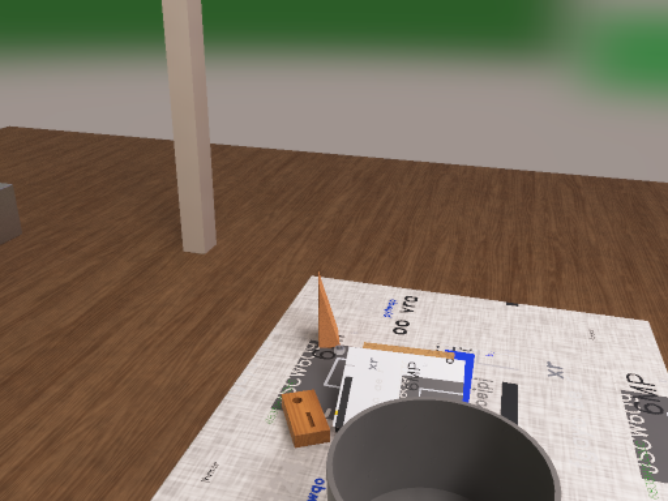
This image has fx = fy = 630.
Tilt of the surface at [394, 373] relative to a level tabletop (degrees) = 23
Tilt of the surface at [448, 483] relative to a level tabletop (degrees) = 80
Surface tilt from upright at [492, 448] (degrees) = 4
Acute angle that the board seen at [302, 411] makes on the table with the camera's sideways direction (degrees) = 75
